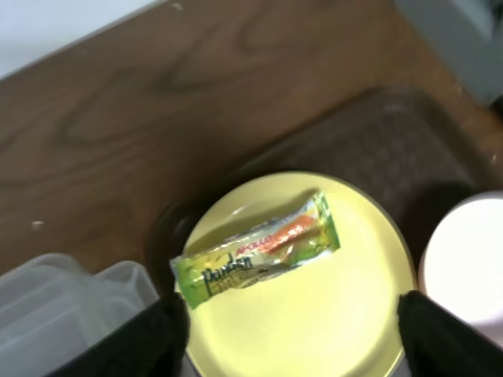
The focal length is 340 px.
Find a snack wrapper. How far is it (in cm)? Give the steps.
Location: (259, 254)
Opposite edges: (178, 285), (331, 219)
Size in pixels = sqrt((331 - 178)^2 + (285 - 219)^2) = 167 px
Real size: about 13.4 cm
Distance = focal length * real size / size in pixels = 340 * 13.4 / 167 = 27.3 cm
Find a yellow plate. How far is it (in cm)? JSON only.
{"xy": [307, 324], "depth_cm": 27.5}
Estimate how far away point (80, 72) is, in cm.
35.0
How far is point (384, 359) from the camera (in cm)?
25.7
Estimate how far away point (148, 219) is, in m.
0.304
